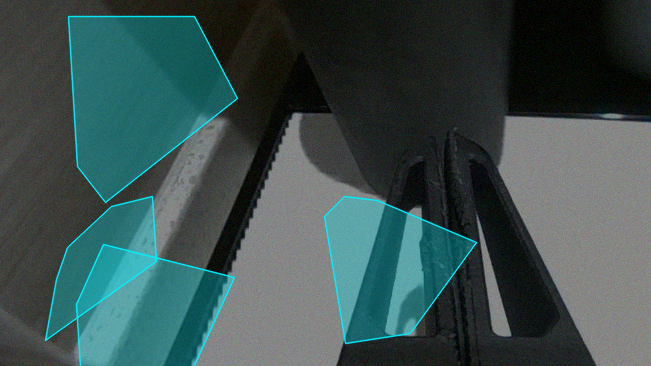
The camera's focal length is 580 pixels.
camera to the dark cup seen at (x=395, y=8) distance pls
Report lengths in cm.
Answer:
about 14.8 centimeters
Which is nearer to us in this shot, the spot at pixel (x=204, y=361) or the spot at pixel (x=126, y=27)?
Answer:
the spot at pixel (x=204, y=361)
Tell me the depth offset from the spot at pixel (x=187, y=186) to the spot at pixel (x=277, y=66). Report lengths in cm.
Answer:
about 7.5 centimeters
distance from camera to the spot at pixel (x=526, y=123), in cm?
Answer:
about 23.4 centimeters
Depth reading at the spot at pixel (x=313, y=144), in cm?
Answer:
about 25.6 centimeters
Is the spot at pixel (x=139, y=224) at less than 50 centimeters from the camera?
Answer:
yes
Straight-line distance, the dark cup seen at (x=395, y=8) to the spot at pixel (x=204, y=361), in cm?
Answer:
about 13.2 centimeters
